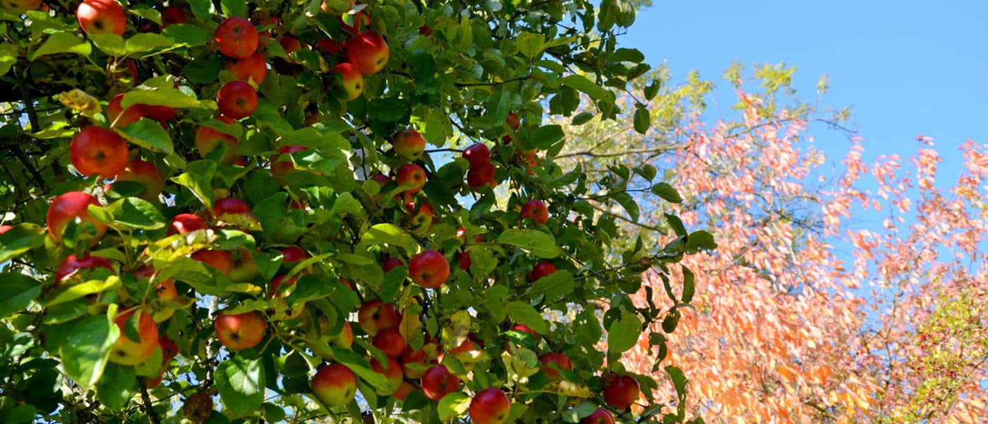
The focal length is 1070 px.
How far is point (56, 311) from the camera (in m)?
1.163
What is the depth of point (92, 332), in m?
1.117
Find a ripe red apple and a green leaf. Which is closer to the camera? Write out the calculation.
Ripe red apple: pixel (72, 212), depth ~ 127.5 cm
Green leaf: pixel (89, 349), depth ~ 110.5 cm
Comparison: 110.5 < 127.5
Answer: green leaf
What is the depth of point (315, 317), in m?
1.448
